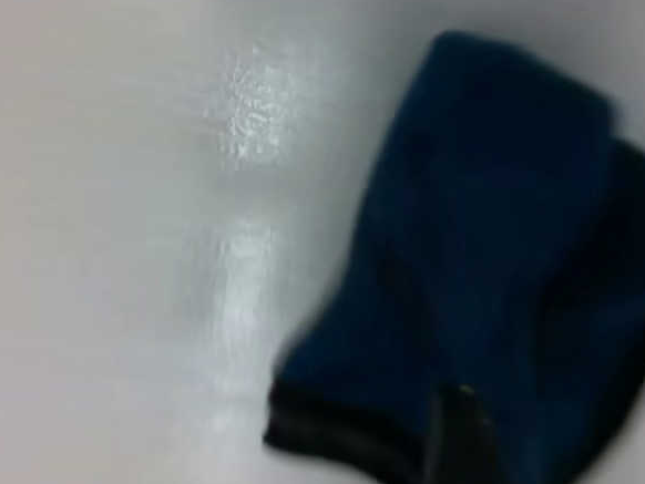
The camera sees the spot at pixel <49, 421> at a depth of 0.201 m.
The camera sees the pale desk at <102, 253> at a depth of 0.181 m.
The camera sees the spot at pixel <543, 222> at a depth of 0.180 m.
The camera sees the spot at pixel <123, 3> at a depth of 0.156 m.
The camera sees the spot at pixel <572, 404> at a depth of 0.201 m.
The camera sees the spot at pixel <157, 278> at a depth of 0.186 m.
